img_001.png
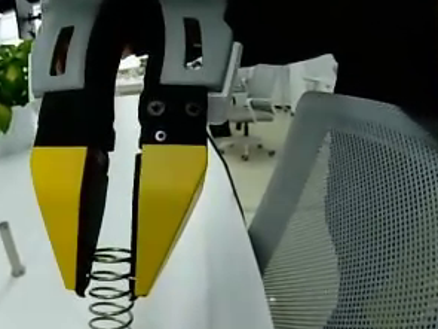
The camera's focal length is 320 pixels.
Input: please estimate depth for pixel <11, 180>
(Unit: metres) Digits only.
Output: 0.501
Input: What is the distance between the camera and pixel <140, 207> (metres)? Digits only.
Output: 0.089
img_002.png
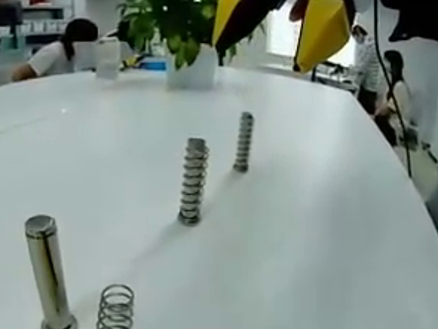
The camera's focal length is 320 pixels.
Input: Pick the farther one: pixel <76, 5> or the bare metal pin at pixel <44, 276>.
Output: pixel <76, 5>
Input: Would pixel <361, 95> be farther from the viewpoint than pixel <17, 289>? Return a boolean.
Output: true
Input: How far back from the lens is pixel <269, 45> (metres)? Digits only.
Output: 4.741
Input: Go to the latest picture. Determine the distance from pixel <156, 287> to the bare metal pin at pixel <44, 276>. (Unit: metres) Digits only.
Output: 0.068
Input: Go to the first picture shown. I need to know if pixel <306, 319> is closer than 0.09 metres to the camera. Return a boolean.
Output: false
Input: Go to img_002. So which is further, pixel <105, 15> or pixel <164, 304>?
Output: pixel <105, 15>
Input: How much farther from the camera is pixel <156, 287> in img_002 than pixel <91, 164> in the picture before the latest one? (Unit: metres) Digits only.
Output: 0.056
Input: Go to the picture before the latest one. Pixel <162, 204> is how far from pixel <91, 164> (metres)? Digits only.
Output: 0.028
